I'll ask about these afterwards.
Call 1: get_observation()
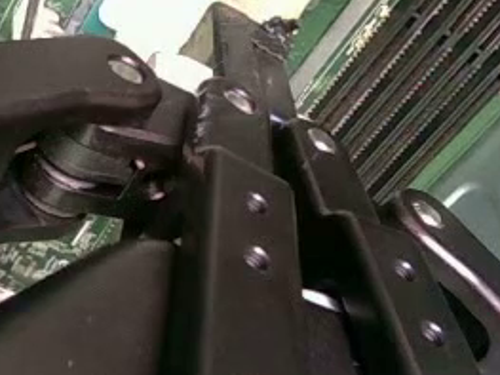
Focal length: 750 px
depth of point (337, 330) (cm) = 9.4
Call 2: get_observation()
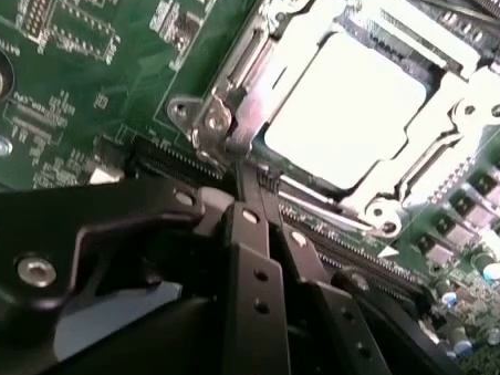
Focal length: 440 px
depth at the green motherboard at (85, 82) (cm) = 14.8
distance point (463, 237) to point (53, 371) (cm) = 15.9
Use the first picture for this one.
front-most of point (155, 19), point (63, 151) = point (63, 151)
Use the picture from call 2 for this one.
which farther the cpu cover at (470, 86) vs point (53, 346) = cpu cover at (470, 86)
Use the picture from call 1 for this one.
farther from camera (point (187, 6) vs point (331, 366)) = point (187, 6)
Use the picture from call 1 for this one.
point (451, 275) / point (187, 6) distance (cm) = 9.2
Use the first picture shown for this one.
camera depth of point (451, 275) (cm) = 11.5
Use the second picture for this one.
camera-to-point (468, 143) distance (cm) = 16.2
